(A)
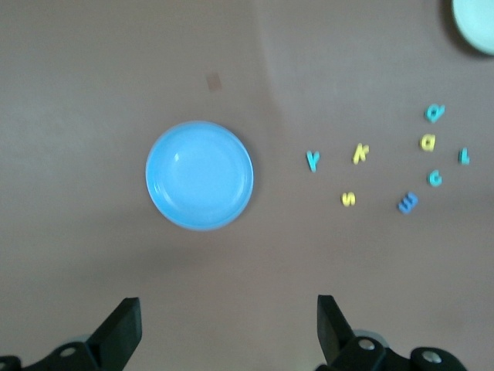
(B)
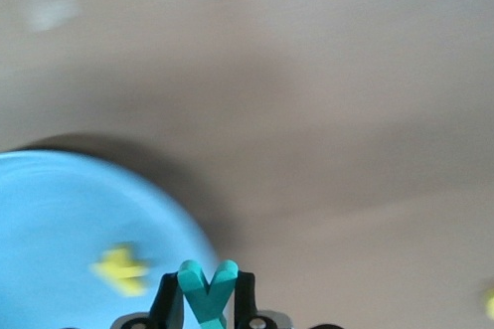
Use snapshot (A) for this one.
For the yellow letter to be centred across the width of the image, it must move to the left.
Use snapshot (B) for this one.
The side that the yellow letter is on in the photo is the left.
